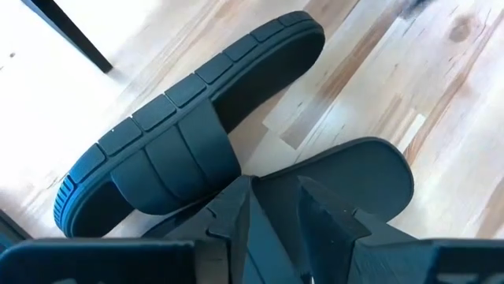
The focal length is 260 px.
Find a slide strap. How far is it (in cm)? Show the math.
Pixel: (177, 161)
Opposite edges: (133, 205), (226, 134)
Size in pixels = √((226 − 133)² + (205 − 134)²) = 117 px
Physical size ≈ 7.2 cm
Depth = focal length × physical size / size in pixels = 260 × 7.2 / 117 = 16.0 cm
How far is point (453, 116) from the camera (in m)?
0.264
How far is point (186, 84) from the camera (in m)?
0.160
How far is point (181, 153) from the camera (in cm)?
15.4
